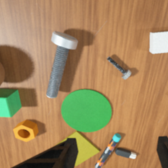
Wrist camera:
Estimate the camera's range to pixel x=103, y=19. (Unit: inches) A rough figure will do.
roughly 10 inches
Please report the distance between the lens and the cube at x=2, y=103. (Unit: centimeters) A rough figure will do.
roughly 29 centimeters
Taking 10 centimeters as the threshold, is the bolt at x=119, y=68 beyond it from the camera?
yes
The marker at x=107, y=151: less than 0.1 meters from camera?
no
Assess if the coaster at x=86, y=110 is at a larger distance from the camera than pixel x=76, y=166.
no
